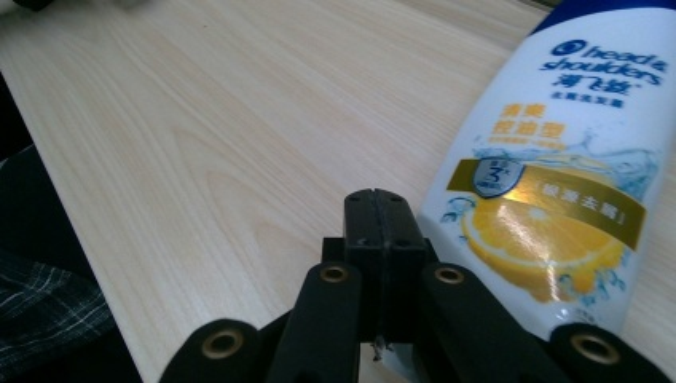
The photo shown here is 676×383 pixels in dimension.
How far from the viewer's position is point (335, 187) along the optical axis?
152 mm

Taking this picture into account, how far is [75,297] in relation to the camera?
0.25 metres

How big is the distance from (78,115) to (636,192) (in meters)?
0.28

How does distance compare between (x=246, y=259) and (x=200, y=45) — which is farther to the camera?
(x=200, y=45)

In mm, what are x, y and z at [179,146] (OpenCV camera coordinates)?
(-85, -24, 186)

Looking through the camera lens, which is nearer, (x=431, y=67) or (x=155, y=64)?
(x=431, y=67)

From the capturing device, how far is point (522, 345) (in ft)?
0.17

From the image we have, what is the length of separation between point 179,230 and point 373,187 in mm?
91

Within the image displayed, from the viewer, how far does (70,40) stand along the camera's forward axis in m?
0.27

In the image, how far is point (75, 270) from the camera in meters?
0.25

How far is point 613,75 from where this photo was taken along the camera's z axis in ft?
0.37

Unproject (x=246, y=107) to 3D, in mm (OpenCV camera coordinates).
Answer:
(-50, -46, 189)

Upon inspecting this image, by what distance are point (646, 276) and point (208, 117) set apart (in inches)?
7.95

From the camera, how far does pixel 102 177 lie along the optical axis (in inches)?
7.39

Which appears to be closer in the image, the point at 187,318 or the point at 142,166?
the point at 187,318

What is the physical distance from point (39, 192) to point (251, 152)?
20.8 cm

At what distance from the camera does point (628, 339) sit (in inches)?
4.10
